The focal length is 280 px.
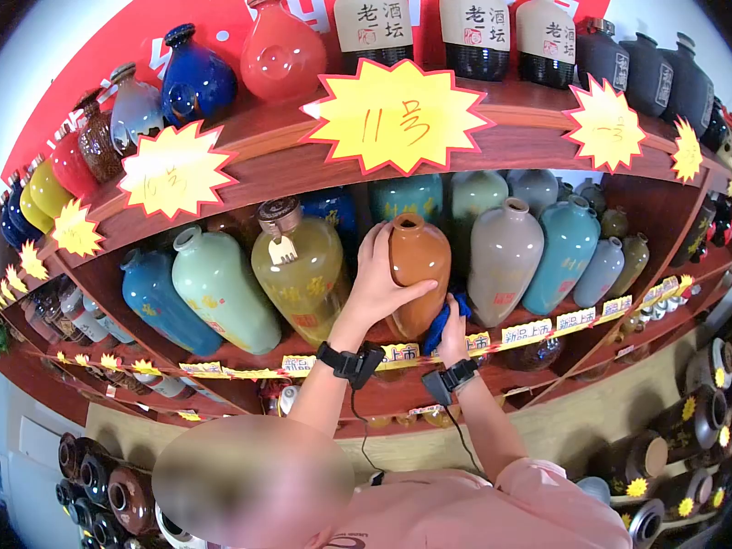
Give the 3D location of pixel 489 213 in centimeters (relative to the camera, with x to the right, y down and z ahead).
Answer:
(19.2, -9.5, 40.1)

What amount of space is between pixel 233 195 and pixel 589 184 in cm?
81.5

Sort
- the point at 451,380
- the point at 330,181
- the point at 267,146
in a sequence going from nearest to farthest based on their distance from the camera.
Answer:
the point at 267,146 < the point at 330,181 < the point at 451,380

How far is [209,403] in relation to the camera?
95.7 centimetres

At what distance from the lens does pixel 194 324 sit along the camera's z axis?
0.51 m

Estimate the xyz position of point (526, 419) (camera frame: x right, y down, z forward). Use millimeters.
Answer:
(936, 835, 1278)

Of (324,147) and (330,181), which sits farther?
(330,181)

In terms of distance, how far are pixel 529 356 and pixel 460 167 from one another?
0.81 metres

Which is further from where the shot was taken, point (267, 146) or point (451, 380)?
point (451, 380)

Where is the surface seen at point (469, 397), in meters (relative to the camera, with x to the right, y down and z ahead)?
(0.170, 0.200, 0.408)

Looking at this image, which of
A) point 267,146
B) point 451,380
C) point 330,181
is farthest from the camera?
point 451,380

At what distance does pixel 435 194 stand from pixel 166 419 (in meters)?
2.21

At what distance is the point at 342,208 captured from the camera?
1.646ft

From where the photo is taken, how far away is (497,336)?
55.3 cm

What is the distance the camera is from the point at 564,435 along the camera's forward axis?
1.18 m

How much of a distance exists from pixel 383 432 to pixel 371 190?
4.072 ft

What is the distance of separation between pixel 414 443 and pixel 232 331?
1.15m

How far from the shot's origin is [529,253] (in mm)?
390

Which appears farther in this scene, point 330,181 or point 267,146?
point 330,181

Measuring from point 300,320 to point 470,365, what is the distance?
0.969 ft

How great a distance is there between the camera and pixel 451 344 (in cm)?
45.7

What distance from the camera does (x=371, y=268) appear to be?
370 millimetres

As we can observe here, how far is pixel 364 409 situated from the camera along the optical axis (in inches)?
41.50
